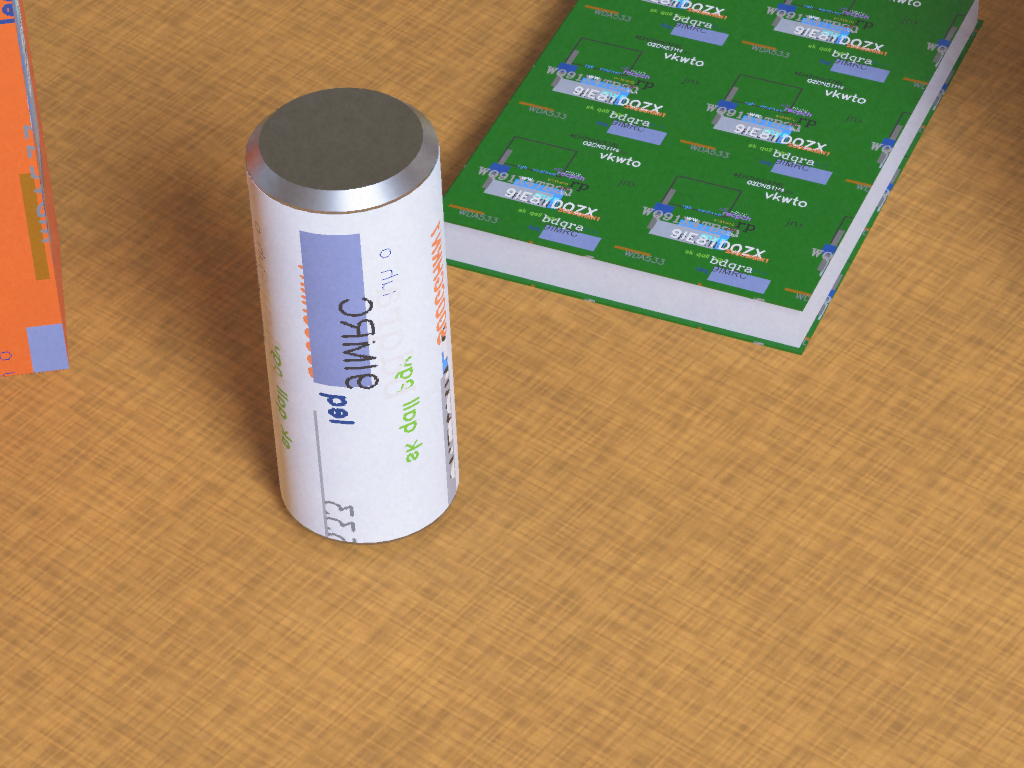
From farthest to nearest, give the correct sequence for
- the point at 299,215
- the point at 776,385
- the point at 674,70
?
the point at 674,70 > the point at 776,385 > the point at 299,215

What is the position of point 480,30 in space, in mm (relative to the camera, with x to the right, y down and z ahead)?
(-11, -121, 1241)

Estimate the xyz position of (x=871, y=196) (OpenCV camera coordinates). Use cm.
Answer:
(11.5, -6.0, 115.3)

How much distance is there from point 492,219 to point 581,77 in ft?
0.254

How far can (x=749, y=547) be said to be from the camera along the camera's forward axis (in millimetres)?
1052

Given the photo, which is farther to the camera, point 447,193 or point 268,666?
point 447,193

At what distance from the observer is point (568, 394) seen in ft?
3.621

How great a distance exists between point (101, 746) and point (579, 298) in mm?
228

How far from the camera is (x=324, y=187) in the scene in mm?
969

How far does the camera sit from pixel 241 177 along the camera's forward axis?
3.893ft

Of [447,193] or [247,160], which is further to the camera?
[447,193]

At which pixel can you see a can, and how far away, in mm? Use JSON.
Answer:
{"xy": [355, 313], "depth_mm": 992}

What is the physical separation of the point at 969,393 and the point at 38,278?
0.933 ft

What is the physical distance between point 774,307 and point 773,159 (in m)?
0.067

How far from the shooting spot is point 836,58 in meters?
1.192

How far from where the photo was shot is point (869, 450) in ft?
3.546

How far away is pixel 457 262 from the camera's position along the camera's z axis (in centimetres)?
115.0

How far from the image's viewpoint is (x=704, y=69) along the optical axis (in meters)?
1.190
